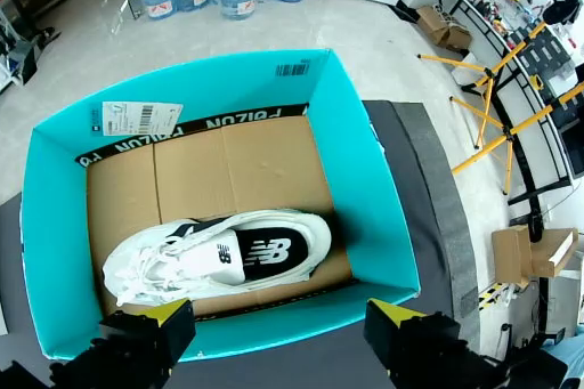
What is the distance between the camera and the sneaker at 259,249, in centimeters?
about 27.9 cm
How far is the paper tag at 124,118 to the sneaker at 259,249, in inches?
about 9.7 in
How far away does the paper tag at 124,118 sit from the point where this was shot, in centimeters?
about 24.7 cm
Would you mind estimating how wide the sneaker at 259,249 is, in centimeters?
about 7.5 cm
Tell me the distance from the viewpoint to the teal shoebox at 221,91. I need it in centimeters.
about 26.7 cm
